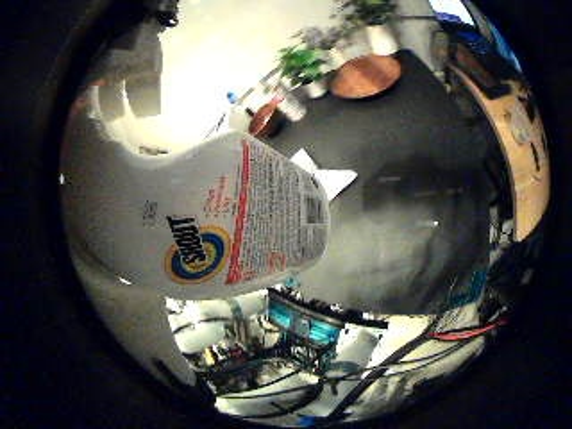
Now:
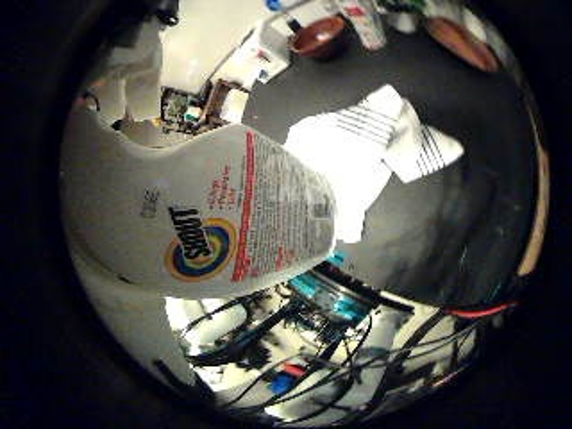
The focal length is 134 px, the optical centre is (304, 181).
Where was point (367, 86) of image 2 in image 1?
[293, 152]
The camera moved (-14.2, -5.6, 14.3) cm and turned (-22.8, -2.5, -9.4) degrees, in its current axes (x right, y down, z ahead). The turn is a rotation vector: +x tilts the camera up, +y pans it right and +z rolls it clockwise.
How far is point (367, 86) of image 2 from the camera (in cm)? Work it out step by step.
In image 1: (293, 152)
Lens distortion: too large to triangulate
Estimated depth ≈ 26.9 cm
